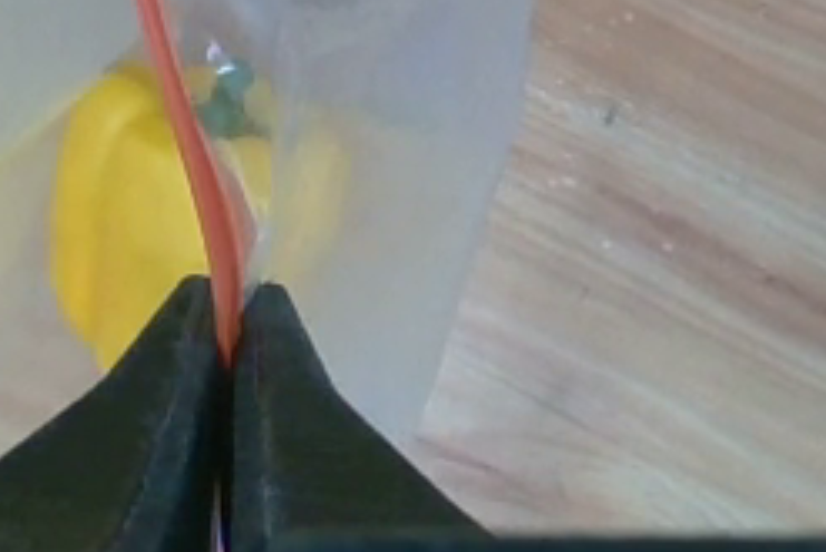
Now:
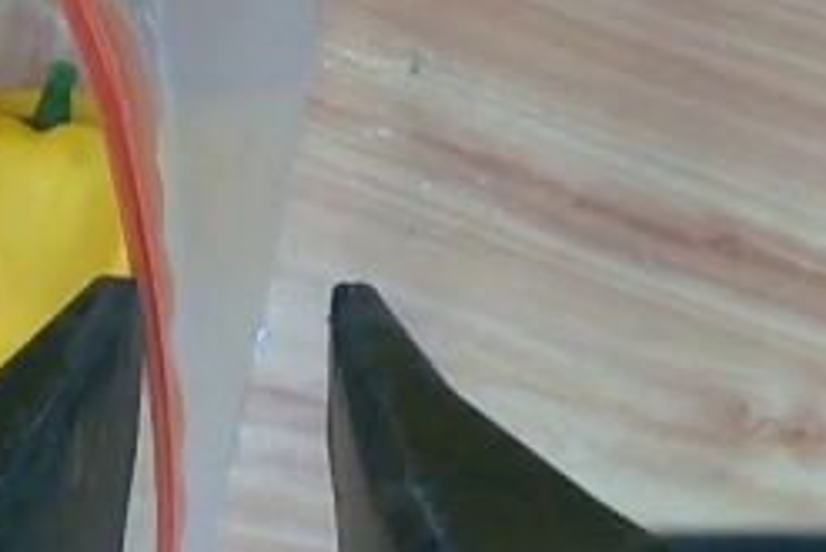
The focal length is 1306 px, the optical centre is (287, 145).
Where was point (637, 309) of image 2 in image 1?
[820, 404]
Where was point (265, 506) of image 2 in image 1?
out of view
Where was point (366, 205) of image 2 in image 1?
[540, 257]
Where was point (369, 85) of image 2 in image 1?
[558, 130]
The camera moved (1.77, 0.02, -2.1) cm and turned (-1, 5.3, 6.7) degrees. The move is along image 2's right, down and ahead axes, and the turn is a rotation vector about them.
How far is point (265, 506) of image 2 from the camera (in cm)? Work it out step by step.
In image 1: out of view, so can't triangulate
Depth by eye ≈ 41.6 cm
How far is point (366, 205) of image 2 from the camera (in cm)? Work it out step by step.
In image 1: (540, 257)
Lens distortion: small
Corrected for the turn = (540, 257) rotated by (1, -5.3, -6.7) degrees = (426, 210)
Parallax in x = 426 - 366 = 60 px
Pixels from centre = 426 - 287 = 139 px
Depth = (focal length * move right - pixels from centre * move ahead) / parallax = (1306 * 1.77 - 139 * (-2.1)) / 60 = (2311.62 - (-291.9)) / 60 = 2603.52 / 60 = 43.4 cm
